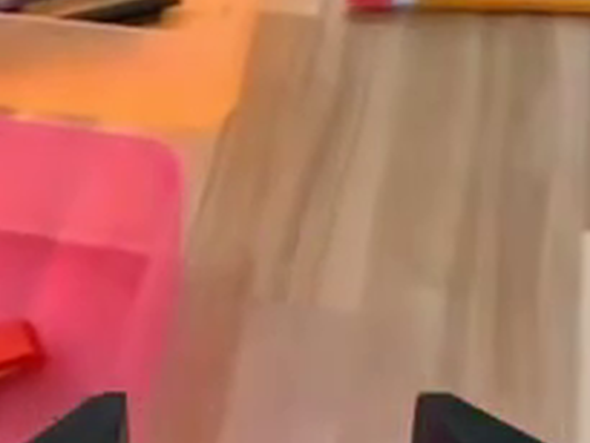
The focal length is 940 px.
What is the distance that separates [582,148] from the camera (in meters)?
0.433

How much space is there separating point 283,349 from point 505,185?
0.126 m

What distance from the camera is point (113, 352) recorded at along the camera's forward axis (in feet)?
1.228

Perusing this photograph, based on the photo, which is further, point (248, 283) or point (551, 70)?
point (551, 70)

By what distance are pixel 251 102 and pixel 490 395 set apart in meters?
0.181

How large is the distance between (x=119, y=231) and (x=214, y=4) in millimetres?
149

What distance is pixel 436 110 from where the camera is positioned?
1.470 ft

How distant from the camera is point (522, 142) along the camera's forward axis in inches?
17.14

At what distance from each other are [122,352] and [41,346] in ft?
0.106

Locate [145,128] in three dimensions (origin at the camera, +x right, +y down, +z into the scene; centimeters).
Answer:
(-7.2, -4.4, 44.5)

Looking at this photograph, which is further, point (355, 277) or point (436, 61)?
point (436, 61)

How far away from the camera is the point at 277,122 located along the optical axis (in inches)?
17.53

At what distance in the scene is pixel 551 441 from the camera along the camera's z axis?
0.352 m

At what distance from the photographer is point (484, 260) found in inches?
15.70

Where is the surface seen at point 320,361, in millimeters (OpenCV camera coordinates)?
(9, 56, 372)

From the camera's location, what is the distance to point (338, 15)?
48.7 centimetres

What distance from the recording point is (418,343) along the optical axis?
0.376 m

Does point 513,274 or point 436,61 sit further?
point 436,61

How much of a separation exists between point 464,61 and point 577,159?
0.246 feet

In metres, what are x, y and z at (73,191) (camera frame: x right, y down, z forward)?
(-0.093, -0.012, 0.384)

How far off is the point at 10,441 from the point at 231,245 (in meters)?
0.124
